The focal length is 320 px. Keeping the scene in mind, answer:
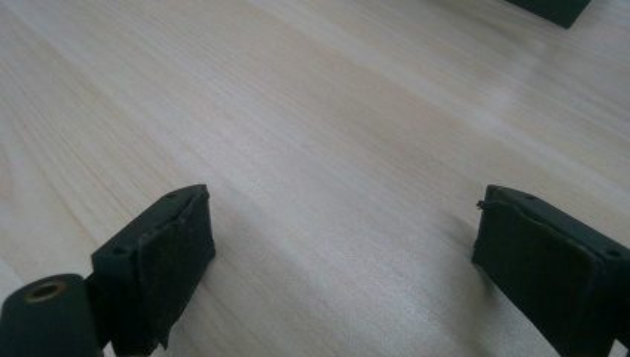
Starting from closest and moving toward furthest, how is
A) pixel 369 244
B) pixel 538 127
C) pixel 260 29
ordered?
pixel 369 244
pixel 538 127
pixel 260 29

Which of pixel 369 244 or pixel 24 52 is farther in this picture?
pixel 24 52

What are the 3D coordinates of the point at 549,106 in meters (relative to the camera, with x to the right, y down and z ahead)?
(0.095, -0.029, 0.130)

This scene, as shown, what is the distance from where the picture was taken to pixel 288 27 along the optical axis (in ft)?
0.50

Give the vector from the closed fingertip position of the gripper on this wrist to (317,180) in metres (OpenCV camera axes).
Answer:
(-0.008, -0.006, 0.002)

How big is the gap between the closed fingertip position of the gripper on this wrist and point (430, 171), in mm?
34

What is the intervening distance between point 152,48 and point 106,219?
82 mm

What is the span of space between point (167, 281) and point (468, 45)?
0.15 m

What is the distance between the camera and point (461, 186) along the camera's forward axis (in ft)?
0.37

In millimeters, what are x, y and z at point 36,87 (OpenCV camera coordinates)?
(-116, -38, 134)

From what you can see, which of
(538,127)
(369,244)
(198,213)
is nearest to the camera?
(198,213)

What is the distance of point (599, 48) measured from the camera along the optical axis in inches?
5.73

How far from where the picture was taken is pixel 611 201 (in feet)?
0.36

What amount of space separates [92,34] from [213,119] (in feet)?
0.26

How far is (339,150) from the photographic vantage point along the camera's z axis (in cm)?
12.0

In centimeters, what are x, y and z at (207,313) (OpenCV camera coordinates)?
(-3.1, 3.9, 9.4)

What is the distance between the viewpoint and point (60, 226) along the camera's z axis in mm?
106

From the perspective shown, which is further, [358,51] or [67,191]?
[358,51]

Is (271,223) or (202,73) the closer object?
(271,223)

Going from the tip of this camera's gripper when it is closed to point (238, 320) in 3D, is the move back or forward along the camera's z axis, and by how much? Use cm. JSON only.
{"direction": "back", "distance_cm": 1.9}

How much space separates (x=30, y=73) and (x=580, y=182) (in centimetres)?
22.3

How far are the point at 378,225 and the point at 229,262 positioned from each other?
0.161 feet

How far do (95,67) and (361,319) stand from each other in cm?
14.8

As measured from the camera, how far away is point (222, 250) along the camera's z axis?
4.04 inches

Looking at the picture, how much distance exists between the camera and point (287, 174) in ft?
0.38

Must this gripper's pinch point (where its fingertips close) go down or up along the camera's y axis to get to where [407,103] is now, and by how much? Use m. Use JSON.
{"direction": "up", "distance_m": 0.037}

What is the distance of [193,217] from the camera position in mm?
77
